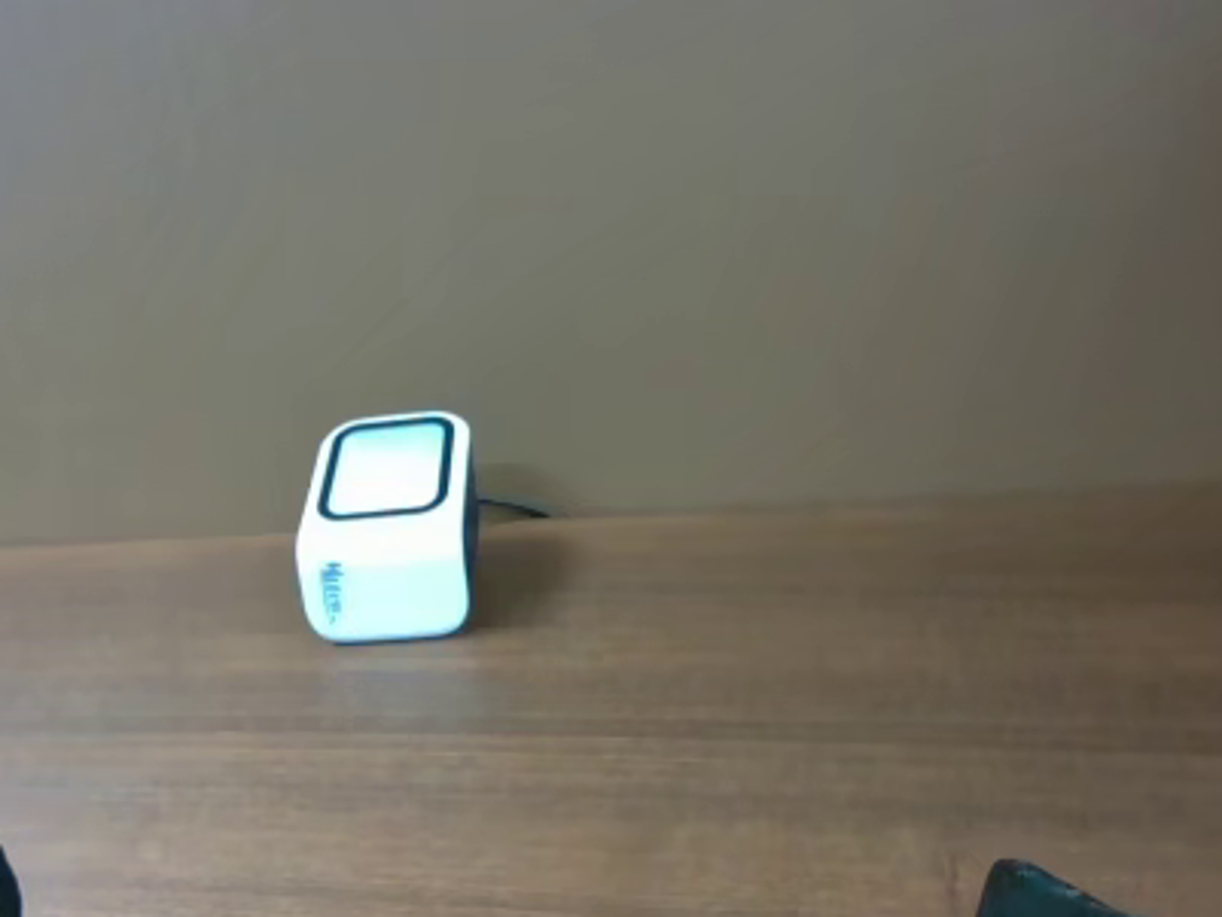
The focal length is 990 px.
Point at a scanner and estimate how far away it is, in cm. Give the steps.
Pixel: (391, 531)
Edge pixels: (300, 528), (479, 528)
Size in pixels = 479 - 300 = 179 px
Physical size ≈ 9.4 cm
Distance = focal length · physical size / size in pixels = 990 · 9.4 / 179 = 52.0 cm
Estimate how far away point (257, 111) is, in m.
0.561
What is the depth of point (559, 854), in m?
0.365
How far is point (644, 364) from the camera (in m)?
0.588
